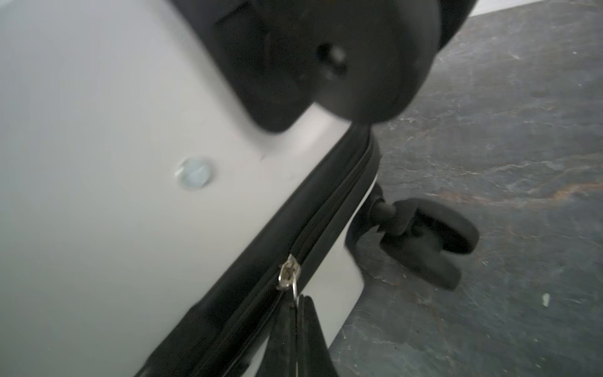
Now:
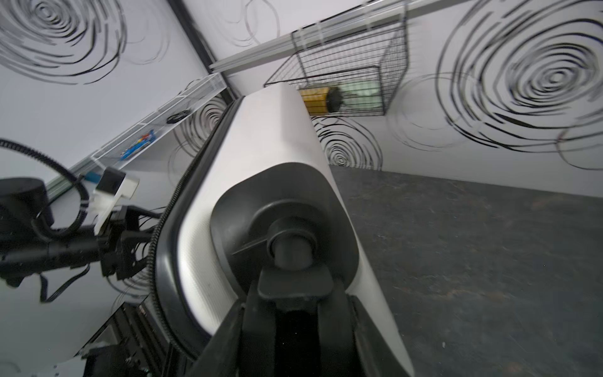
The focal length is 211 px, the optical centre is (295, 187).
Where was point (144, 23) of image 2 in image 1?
out of view
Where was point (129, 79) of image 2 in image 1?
out of view
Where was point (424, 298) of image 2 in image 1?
[494, 208]
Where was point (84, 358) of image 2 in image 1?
out of view
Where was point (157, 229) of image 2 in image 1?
moved
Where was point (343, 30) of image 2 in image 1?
out of view
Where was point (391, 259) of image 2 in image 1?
[423, 150]
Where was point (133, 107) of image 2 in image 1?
out of view
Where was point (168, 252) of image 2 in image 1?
moved
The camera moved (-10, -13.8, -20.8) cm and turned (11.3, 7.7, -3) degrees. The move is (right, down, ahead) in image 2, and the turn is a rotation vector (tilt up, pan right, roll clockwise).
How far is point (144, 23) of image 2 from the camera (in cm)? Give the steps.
Same point in image 1: out of view, so can't triangulate
Depth ≈ 64.7 cm
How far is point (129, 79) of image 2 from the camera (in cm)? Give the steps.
Same point in image 1: out of view, so can't triangulate
Depth ≈ 63.5 cm
